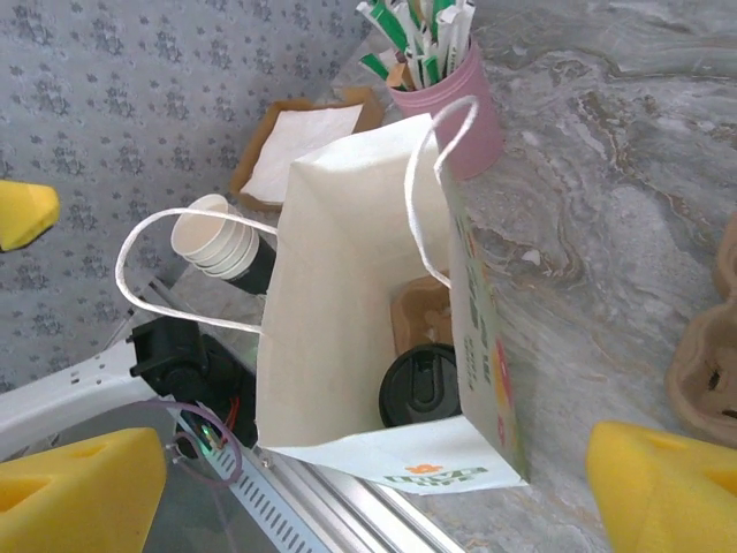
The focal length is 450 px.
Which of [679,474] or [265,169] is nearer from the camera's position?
[679,474]

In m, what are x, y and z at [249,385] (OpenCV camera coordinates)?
(-0.160, 0.143, 0.594)

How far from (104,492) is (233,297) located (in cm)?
64.7

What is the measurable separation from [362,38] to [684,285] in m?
0.800

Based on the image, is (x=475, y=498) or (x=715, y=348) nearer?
(x=715, y=348)

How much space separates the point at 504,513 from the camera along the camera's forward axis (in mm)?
407

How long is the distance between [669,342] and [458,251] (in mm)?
277

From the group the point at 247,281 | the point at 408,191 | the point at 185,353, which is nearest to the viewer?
the point at 408,191

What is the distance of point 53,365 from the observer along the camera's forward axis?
0.750 metres

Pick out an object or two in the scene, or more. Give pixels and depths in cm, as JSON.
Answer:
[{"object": "takeout coffee", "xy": [420, 387], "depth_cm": 35.2}]

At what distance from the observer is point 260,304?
2.182 feet

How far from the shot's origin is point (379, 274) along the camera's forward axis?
477 mm

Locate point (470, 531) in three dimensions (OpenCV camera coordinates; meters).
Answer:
(0.093, 0.235, 0.412)

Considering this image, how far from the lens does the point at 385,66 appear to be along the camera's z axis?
0.465 m

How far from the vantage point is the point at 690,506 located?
65mm

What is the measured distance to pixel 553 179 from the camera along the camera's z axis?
54.5cm

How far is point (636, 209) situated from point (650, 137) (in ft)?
0.327

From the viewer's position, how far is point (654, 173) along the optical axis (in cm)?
49.1
